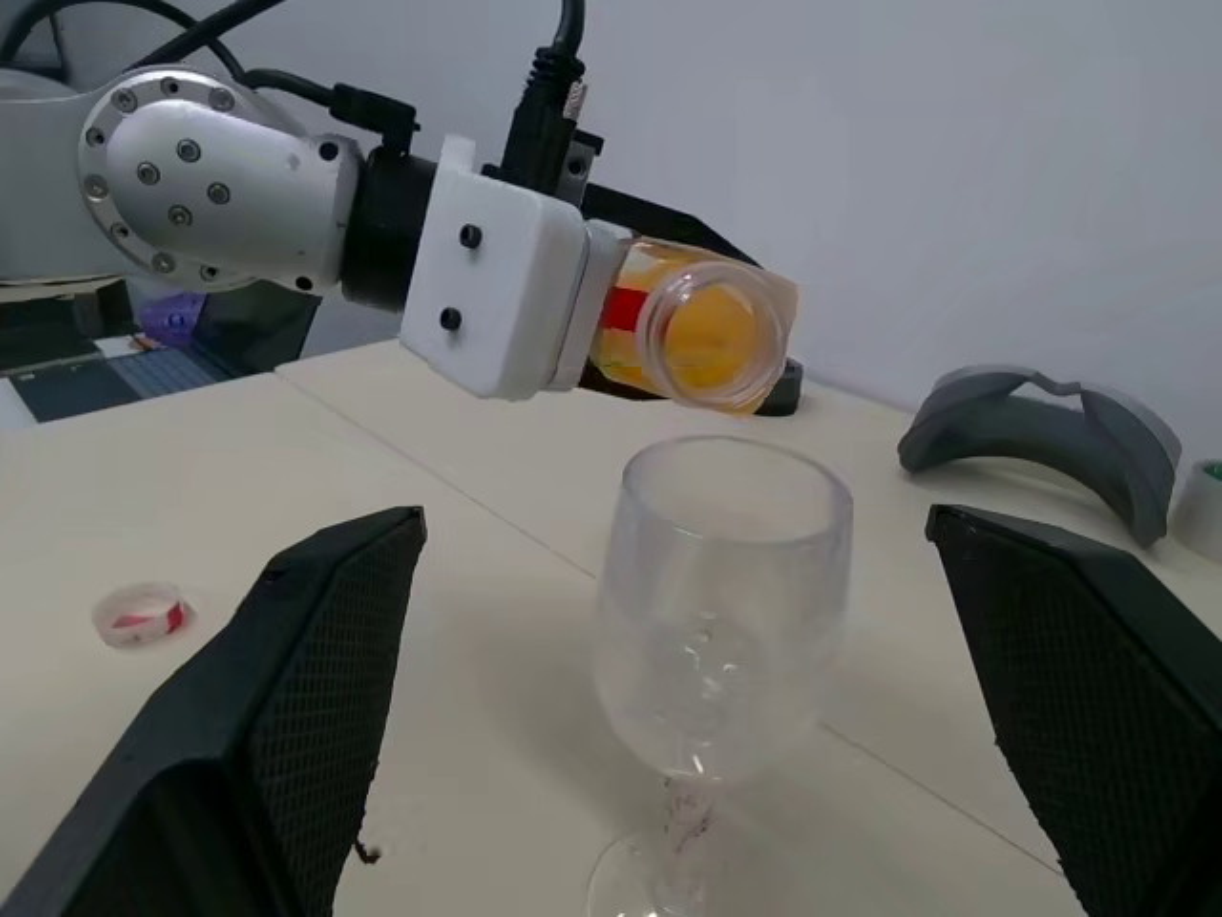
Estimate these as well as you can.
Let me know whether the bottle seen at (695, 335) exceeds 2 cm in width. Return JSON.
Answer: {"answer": true}
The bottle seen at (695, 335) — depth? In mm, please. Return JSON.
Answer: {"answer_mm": 186}
